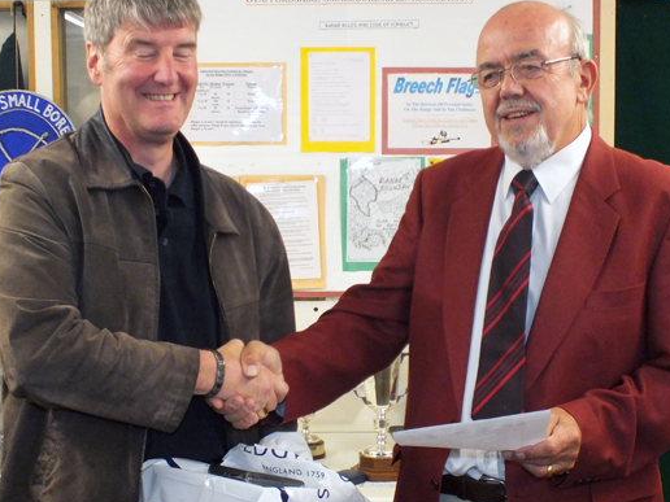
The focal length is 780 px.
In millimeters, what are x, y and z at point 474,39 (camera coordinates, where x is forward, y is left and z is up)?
(2505, -442, 671)

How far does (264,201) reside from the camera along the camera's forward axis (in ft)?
8.19

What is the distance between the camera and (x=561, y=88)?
1.47 meters

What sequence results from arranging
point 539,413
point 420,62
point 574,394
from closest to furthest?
point 539,413 → point 574,394 → point 420,62

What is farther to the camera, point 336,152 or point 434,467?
point 336,152

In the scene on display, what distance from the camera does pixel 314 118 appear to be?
8.20 ft

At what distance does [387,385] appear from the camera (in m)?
2.15

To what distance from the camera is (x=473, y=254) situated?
4.88ft

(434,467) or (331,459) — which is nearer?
(434,467)

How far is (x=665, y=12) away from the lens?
8.42 ft

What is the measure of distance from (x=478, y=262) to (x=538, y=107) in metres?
0.31

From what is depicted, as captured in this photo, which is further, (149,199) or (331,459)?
(331,459)

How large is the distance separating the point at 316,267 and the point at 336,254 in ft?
0.26

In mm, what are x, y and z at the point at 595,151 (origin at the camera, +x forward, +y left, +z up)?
(1497, -493, 189)

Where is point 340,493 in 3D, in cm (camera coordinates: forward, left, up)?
(129, -1, -41)

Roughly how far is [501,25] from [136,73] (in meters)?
0.69

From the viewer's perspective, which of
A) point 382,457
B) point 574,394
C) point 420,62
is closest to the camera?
point 574,394

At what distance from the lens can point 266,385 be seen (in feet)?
4.91

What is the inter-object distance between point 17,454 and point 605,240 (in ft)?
3.59

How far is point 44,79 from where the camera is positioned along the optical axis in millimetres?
2456

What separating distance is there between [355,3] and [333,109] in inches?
13.3

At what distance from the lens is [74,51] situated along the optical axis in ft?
8.20

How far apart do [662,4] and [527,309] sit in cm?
164
